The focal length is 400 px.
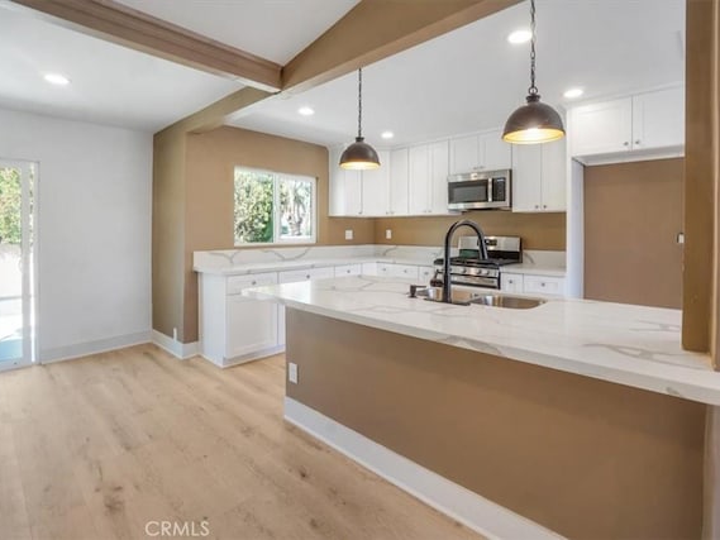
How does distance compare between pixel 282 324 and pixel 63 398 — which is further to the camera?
pixel 282 324

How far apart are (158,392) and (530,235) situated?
397 centimetres

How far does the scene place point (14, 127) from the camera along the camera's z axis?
3890mm

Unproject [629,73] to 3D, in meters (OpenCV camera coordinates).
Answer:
(1.94, -1.41, 2.83)

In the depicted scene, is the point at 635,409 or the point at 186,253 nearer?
the point at 635,409

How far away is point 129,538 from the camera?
5.85ft

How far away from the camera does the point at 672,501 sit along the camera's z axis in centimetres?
125

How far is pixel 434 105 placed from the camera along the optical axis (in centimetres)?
360

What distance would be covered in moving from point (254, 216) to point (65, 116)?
2008 millimetres

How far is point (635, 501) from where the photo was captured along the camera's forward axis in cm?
132

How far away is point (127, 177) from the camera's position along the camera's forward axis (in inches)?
180

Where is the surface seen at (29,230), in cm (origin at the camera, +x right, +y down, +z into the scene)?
(-319, -38, 405)

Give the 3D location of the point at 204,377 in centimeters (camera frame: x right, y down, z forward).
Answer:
(-139, 97, 370)

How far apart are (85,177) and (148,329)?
177cm

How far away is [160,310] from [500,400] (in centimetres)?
414

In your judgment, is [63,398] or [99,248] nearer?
[63,398]

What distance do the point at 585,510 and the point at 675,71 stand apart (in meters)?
3.00

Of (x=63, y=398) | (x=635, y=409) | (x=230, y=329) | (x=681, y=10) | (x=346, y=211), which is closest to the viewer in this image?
(x=635, y=409)

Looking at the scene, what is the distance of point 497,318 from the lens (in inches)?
68.2

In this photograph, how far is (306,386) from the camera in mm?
2641

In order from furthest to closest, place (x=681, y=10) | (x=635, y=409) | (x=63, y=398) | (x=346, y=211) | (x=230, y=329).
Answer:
(x=346, y=211) > (x=230, y=329) > (x=63, y=398) > (x=681, y=10) > (x=635, y=409)

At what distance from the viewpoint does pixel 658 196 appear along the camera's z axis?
136 inches

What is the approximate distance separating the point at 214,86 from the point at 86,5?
124 centimetres
